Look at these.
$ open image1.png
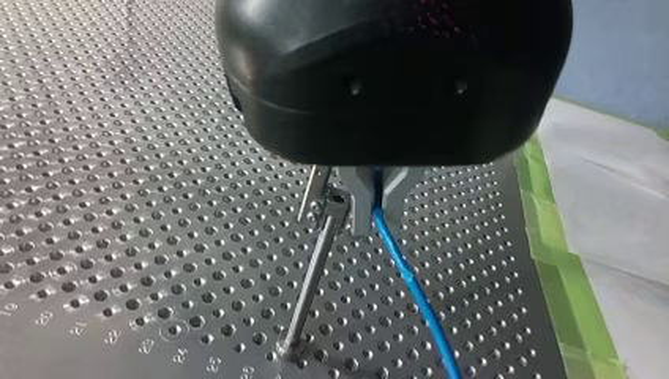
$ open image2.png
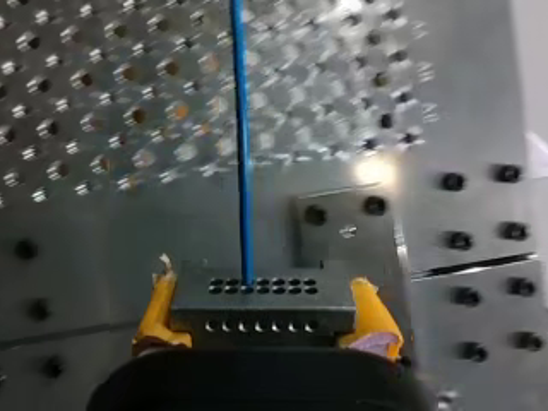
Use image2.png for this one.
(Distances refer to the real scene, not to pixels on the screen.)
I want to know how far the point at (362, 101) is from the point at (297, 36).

Straight line: 44 mm.

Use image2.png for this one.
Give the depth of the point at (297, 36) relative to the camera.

Maybe 249 mm.

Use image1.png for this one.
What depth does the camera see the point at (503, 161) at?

570 mm from the camera.

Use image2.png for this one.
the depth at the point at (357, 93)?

Its depth is about 255 mm.

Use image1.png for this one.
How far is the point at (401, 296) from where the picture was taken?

It's roughly 364 mm from the lens.

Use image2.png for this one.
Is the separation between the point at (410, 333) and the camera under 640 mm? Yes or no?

yes

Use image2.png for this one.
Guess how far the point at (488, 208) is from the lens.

Around 268 mm.

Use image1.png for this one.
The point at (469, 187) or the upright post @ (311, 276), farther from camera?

The point at (469, 187), it's more distant.

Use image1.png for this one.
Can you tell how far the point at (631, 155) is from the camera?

Close to 724 mm.

